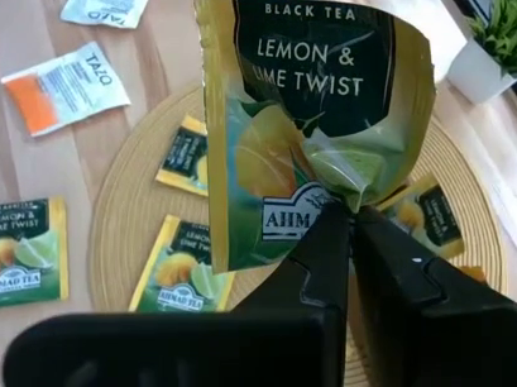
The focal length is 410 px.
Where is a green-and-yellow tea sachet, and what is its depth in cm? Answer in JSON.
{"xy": [321, 87], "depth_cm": 9.9}
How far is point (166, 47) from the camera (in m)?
0.399
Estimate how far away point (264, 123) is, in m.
0.107
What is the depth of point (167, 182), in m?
0.337
